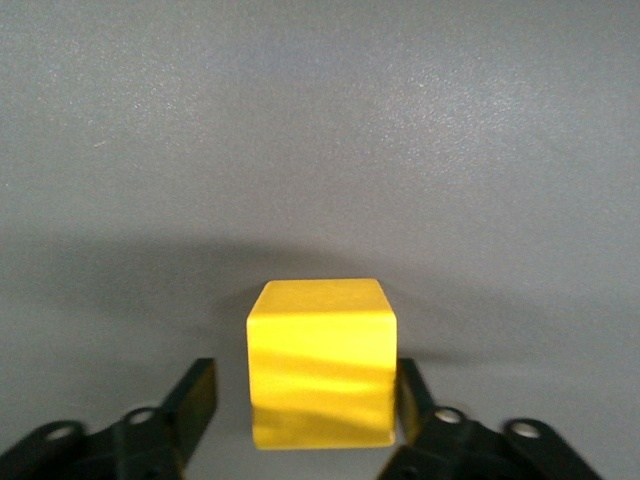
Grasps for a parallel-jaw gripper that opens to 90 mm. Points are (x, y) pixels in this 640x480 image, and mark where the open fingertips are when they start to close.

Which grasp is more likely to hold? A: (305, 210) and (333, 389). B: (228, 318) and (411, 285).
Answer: B

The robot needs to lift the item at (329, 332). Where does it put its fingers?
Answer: [[235, 349], [410, 347]]

